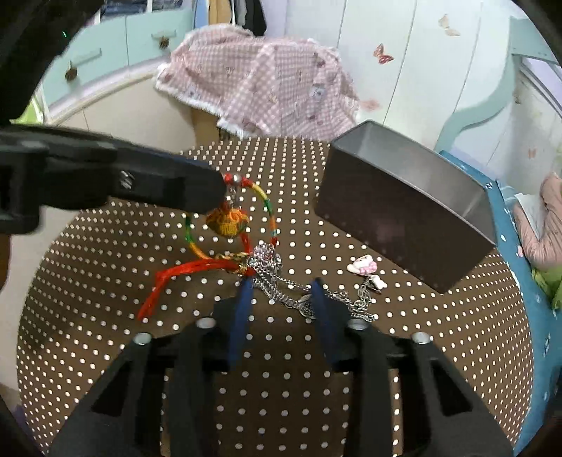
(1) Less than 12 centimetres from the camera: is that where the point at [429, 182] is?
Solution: no
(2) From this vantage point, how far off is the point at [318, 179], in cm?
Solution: 22.2 centimetres
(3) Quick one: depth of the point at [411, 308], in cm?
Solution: 13.3 centimetres
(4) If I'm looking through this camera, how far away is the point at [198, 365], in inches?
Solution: 2.1 inches
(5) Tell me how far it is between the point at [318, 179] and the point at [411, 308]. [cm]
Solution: 15.4 centimetres
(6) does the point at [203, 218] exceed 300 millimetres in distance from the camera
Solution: no
